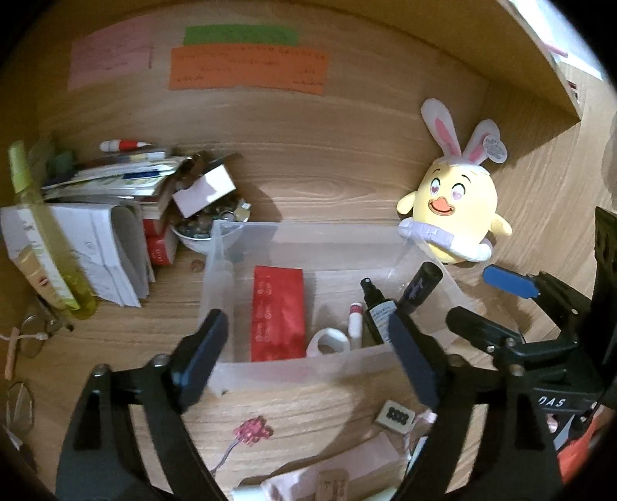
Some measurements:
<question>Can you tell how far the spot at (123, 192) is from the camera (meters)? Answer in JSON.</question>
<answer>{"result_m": 0.168}</answer>
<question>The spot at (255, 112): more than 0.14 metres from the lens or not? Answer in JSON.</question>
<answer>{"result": true}</answer>
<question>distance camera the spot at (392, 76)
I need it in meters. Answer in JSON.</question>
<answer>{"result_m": 0.270}</answer>
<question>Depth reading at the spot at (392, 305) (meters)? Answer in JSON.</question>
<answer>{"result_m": 0.234}</answer>
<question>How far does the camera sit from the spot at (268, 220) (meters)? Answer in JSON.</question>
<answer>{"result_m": 0.387}</answer>
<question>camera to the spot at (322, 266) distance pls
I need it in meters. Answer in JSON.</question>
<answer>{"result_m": 0.318}</answer>
